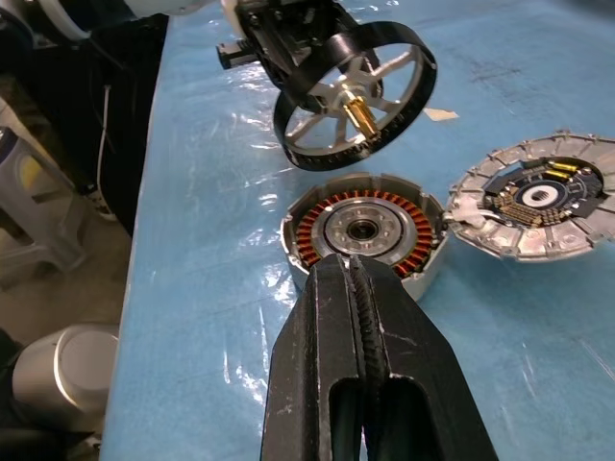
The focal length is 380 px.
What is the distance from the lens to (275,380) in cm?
6.2

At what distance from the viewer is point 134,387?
0.671 feet

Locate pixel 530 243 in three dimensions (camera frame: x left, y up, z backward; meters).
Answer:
(-0.104, -0.006, -0.172)

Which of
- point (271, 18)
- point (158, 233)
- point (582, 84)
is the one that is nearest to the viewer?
point (271, 18)

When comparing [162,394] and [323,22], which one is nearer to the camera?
[162,394]

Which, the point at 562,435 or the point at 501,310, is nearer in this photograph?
the point at 562,435

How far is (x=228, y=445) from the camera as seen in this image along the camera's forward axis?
178 mm

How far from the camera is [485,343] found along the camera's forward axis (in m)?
0.19

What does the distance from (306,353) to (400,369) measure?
0.02 meters

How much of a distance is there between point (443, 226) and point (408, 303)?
14.3 centimetres

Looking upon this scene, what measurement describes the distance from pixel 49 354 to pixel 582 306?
0.38 m

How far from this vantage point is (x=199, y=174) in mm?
337

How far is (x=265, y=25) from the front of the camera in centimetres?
21.0

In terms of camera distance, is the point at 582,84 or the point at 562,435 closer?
the point at 562,435

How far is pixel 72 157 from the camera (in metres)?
0.93

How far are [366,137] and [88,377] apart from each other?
297 mm

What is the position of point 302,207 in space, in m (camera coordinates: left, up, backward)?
(0.000, 0.014, -0.237)

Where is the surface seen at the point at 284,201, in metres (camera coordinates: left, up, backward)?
(0.013, 0.023, -0.294)

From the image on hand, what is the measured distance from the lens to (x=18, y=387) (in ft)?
1.01

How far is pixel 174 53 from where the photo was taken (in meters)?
0.58

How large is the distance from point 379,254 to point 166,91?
0.40m

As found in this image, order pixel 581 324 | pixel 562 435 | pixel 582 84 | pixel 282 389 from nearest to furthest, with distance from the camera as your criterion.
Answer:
1. pixel 282 389
2. pixel 562 435
3. pixel 581 324
4. pixel 582 84

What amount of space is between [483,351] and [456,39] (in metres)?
0.44
